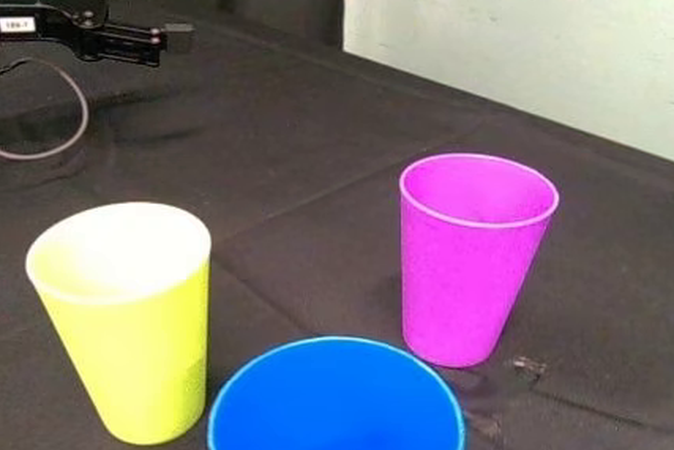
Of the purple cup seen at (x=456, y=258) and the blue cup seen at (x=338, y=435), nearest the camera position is the blue cup.
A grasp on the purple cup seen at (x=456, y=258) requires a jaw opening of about 5.2 centimetres.
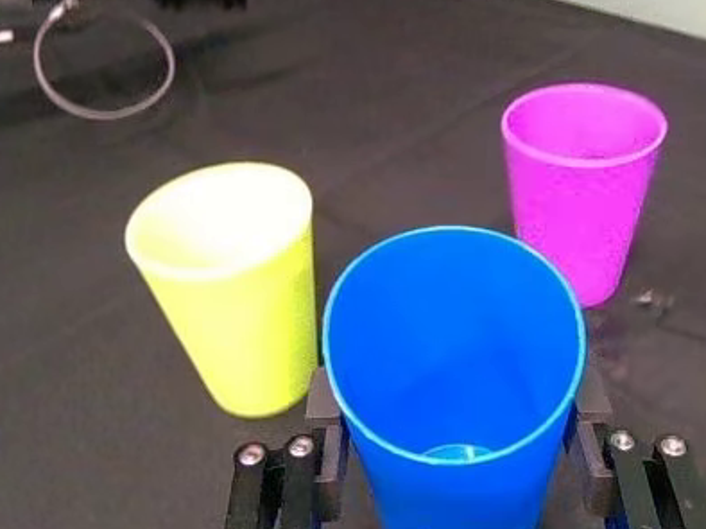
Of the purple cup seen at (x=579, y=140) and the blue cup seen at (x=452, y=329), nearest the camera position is the blue cup.
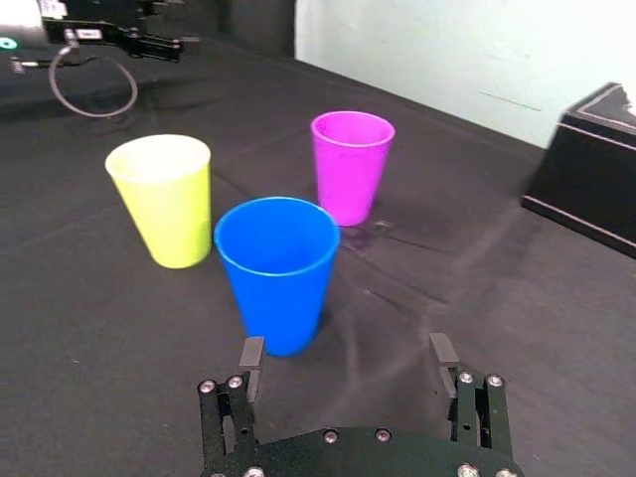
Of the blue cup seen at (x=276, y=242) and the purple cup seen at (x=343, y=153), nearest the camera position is the blue cup.
